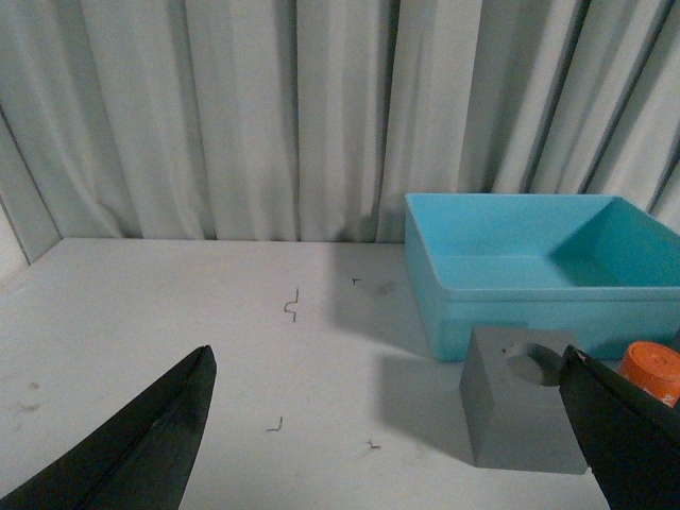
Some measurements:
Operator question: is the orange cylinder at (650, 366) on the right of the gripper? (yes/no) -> yes
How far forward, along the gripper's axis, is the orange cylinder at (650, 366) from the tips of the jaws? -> 18.1 centimeters
